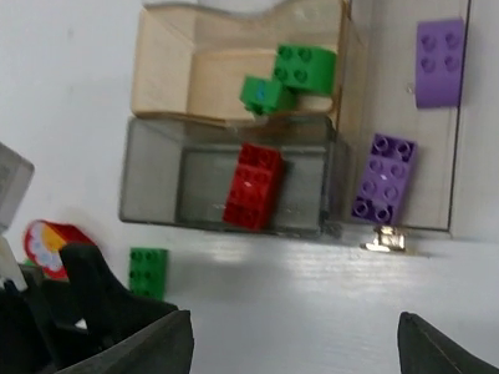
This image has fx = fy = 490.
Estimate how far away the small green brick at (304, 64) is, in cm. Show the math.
Actual size ≈ 3.3 cm
Edge pixels: (301, 91), (307, 46)
Size in pixels = √((307 − 301)² + (91 − 46)²) = 45 px
Depth = focal length × actual size ÷ size in pixels = 490 × 3.3 ÷ 45 = 35.9 cm
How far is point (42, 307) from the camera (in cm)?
26.1
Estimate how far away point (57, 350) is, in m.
0.27
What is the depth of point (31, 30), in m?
0.48
